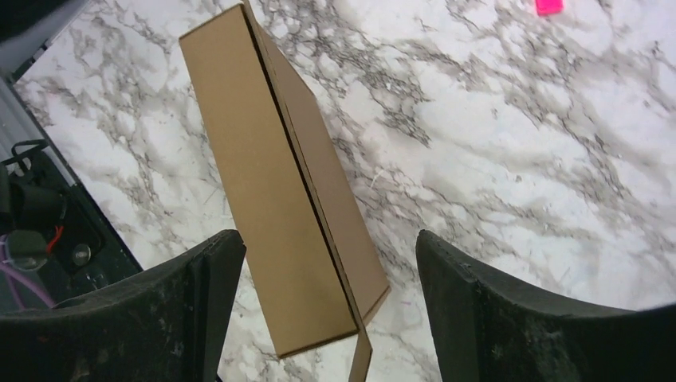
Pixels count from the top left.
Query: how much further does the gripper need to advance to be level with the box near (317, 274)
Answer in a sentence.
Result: The approach depth from the fingertips to the box near (317, 274) is about 0.022 metres.
